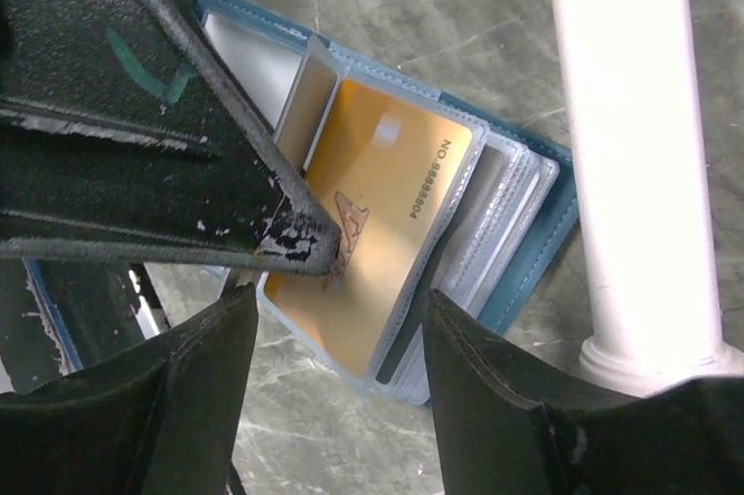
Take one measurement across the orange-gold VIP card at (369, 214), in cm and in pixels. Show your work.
Real size: about 8.0 cm
Endpoints: (316, 349), (414, 103)
Size in pixels = sqrt((414 - 316)^2 + (349 - 103)^2) = 265 px
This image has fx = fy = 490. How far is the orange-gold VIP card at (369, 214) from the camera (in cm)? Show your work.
Distance from the camera = focal length * real size / size in pixels = 490 * 8.0 / 265 = 14.8 cm
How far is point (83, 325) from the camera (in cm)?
25.0
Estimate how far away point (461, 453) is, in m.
0.088
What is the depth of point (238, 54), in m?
0.189
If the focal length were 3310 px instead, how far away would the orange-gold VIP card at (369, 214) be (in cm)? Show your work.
Distance from the camera = focal length * real size / size in pixels = 3310 * 8.0 / 265 = 99.9 cm
